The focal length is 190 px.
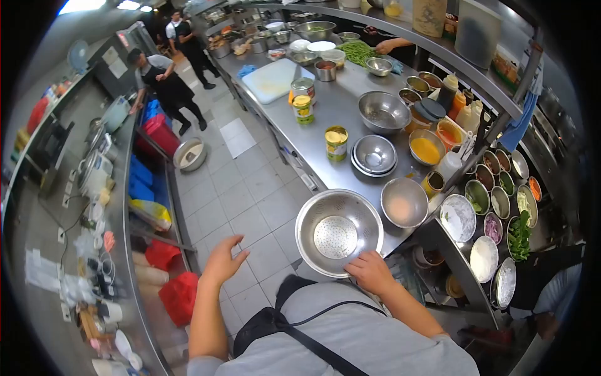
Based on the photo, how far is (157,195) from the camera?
1712 millimetres

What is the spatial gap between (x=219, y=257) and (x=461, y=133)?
1000mm

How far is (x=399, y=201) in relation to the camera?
58.0 cm

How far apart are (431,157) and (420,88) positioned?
1.476ft

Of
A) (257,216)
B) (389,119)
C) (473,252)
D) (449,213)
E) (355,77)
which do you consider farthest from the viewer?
(257,216)

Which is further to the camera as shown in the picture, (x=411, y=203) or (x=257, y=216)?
(x=257, y=216)

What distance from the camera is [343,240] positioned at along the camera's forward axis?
1.796 feet

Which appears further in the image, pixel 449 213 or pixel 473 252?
pixel 449 213

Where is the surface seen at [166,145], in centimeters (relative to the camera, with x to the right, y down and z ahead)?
(-165.8, -56.8, 200.1)

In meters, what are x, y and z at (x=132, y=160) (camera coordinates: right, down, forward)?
(-1.710, -0.315, 1.446)

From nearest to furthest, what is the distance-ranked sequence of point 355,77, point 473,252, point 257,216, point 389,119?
point 473,252 < point 389,119 < point 355,77 < point 257,216

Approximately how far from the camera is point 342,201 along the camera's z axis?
54.5 cm

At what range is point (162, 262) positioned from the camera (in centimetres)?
132.1

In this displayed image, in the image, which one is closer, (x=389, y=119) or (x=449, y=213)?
(x=449, y=213)

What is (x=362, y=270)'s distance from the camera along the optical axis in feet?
1.366

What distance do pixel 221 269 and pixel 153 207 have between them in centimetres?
149.7

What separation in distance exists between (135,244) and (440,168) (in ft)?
7.436

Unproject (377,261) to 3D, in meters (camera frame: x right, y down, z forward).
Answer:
(0.199, 0.175, 0.428)

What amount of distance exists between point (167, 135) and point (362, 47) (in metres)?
2.326

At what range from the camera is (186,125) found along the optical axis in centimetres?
249.1

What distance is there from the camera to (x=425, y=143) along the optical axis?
66.1cm

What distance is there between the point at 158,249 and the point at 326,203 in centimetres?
154.1

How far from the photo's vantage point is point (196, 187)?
6.451 ft
